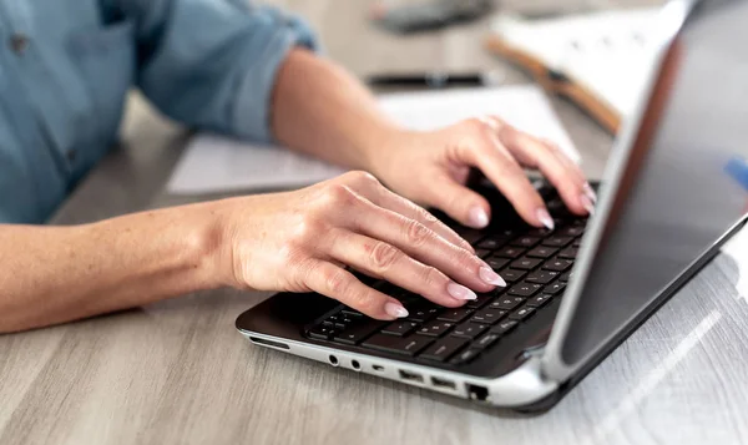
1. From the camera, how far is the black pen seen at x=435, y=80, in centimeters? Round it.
Maybe 112 centimeters.
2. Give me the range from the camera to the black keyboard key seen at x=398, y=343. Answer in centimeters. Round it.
The depth is 69 centimeters.
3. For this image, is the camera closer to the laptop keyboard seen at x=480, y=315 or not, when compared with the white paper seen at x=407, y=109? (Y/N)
Y
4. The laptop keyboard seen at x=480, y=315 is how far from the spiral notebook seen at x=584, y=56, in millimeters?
Close to 405 millimeters.
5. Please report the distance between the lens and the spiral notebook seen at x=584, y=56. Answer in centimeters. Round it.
It's about 104 centimeters away.
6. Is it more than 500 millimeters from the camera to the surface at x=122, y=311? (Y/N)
Y
